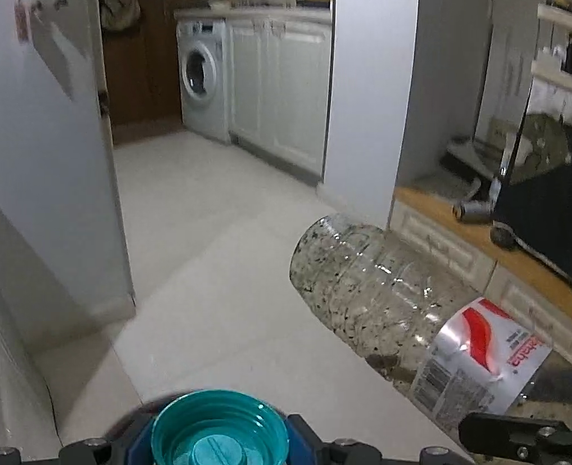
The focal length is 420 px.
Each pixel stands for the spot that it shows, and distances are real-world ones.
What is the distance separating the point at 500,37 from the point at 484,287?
3.491ft

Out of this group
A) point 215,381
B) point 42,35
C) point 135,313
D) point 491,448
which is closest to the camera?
point 491,448

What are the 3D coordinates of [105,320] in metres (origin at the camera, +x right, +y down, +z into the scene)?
(-0.563, 0.262, 1.206)

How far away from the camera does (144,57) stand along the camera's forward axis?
2.86 metres

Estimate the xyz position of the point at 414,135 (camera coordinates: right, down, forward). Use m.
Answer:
(0.511, -0.398, 1.593)

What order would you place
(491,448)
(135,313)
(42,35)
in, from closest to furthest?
(491,448)
(42,35)
(135,313)

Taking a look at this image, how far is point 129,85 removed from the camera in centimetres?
288.3

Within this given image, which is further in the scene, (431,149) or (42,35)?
(431,149)

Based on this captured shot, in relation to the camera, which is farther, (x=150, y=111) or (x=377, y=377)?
(x=150, y=111)

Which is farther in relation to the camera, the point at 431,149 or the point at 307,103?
the point at 307,103

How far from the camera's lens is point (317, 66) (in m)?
1.84

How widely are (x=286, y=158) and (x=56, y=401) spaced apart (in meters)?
1.68

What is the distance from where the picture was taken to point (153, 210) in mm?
1894

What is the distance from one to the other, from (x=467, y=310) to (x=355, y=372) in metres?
1.04

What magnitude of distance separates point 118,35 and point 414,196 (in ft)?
7.72

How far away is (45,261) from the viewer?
3.296ft

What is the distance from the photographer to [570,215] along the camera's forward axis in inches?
45.58

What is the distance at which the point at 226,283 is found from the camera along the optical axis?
1.45 metres

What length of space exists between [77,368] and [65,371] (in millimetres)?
38

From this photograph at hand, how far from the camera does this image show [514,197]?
1329 mm

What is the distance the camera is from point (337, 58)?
1.72m

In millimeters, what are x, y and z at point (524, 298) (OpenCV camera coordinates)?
(834, 179, 1279)

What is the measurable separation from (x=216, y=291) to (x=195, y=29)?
1961 millimetres
